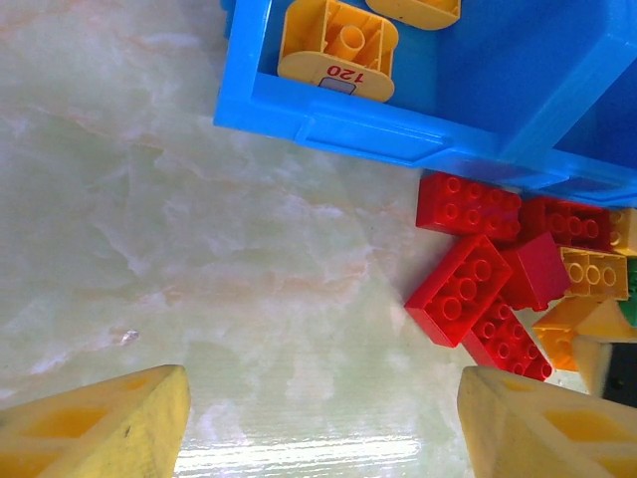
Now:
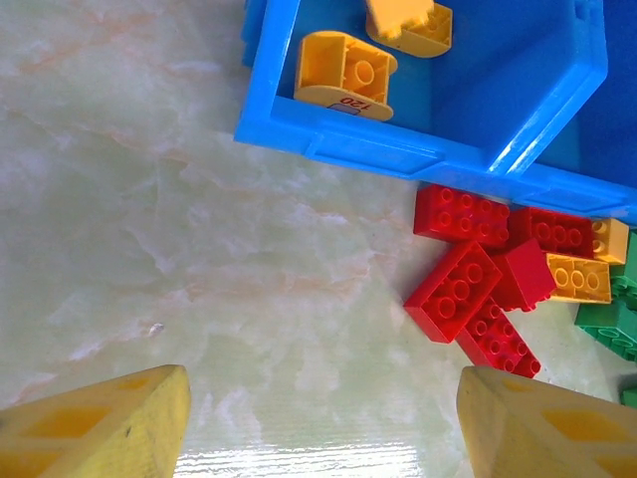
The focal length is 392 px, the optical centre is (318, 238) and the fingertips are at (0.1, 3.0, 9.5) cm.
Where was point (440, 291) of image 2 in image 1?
[445, 290]
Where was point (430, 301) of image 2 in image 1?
[433, 301]
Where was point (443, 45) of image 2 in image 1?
[451, 15]
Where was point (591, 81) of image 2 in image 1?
[622, 55]
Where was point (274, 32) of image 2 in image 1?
out of view
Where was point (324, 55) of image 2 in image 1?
[311, 23]
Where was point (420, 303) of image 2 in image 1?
[423, 303]
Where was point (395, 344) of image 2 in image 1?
[395, 347]
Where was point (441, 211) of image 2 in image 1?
[447, 202]
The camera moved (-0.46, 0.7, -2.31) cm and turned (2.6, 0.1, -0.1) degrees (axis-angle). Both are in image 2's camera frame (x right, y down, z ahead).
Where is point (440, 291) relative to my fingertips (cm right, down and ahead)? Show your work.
In image 1: (445, 290)
Lens distortion: small
Without the rotation = (445, 290) rotated by (-2.6, -0.1, 0.1) degrees = (445, 308)
Shift in y = 308 - 291 = 17 px
Pixels from centre = 308 - 238 = 70 px
Depth = (focal length * move down - pixels from centre * move ahead) / shift = (392 * 0.7 - 70 * (-2.31)) / 17 = (274.4 - (-161.7)) / 17 = 436.1 / 17 = 25.7 cm
Right of the camera = (x - centre x) * depth / focal length = (440 - 318) * 25.7 / 392 = 8.0 cm
Down from the camera = (y - centre y) * depth / focal length = (291 - 238) * 25.7 / 392 = 3.5 cm
Offset = (right, down, depth) - fingertips = (8.0, 3.5, 25.7) - (0.1, 3.0, 9.5) = (7.9, 0.5, 16.2) cm
Between the fingers? no
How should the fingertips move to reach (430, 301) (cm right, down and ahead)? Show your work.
In image 1: (433, 301)
Lens distortion: small
Without the rotation = (433, 301) rotated by (-2.6, -0.1, 0.1) degrees = (433, 320)
Shift in y = 320 - 301 = 19 px
Pixels from centre = 320 - 238 = 82 px
Depth = (focal length * move down - pixels from centre * move ahead) / shift = (392 * 0.7 - 82 * (-2.31)) / 19 = (274.4 - (-189.42)) / 19 = 463.82 / 19 = 24.4 cm
Right of the camera = (x - centre x) * depth / focal length = (430 - 318) * 24.4 / 392 = 7.0 cm
Down from the camera = (y - centre y) * depth / focal length = (301 - 238) * 24.4 / 392 = 3.9 cm
Offset = (right, down, depth) - fingertips = (7.0, 3.9, 24.4) - (0.1, 3.0, 9.5) = (6.9, 0.9, 14.9) cm
Between the fingers? no
